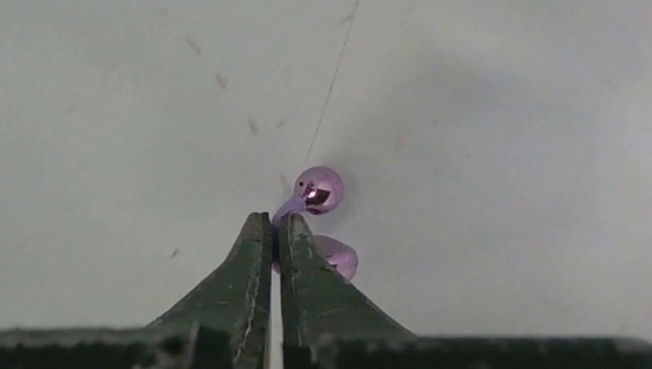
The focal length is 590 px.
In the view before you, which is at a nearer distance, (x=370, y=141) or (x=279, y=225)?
(x=279, y=225)

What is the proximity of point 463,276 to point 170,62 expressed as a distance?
0.127 meters

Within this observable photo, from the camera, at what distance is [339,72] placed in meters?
0.161

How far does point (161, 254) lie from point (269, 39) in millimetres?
62

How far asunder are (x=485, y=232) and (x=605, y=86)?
0.067 metres

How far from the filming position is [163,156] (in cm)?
14.4

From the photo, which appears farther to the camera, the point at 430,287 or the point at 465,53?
the point at 430,287

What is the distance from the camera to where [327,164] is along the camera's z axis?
16.8 cm

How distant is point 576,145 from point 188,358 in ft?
0.684

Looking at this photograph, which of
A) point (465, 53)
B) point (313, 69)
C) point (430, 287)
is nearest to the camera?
point (313, 69)

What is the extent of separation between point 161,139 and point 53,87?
2.8cm

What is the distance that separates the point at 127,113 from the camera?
0.137 metres

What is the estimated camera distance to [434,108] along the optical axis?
0.181 m

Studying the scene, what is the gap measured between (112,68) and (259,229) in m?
0.050

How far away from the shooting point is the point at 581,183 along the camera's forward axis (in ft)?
0.738

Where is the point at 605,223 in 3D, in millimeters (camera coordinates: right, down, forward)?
(108, 15, 240)

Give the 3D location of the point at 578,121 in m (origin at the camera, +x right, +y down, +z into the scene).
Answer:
(0.088, -0.022, 0.214)

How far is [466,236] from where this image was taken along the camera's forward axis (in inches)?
8.07

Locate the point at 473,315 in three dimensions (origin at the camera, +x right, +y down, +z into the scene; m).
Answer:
(0.052, 0.047, 0.220)

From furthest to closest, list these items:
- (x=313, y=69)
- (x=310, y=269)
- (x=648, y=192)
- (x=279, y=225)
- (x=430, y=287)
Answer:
(x=648, y=192) → (x=430, y=287) → (x=313, y=69) → (x=279, y=225) → (x=310, y=269)

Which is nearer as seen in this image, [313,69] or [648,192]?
[313,69]

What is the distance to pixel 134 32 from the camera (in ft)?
0.431

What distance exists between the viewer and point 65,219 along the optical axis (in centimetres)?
13.7
